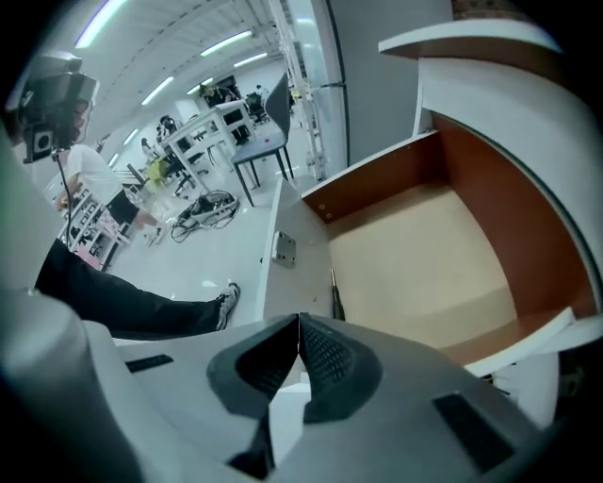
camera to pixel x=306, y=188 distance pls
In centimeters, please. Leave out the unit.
107.4
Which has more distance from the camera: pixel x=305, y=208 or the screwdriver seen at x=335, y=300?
pixel x=305, y=208
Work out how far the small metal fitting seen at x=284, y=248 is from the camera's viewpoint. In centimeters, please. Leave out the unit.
16.8
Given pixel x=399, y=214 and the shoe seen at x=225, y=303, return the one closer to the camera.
pixel x=399, y=214
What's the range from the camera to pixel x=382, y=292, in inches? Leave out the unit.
7.6
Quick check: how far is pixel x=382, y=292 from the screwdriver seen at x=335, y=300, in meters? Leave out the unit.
0.079
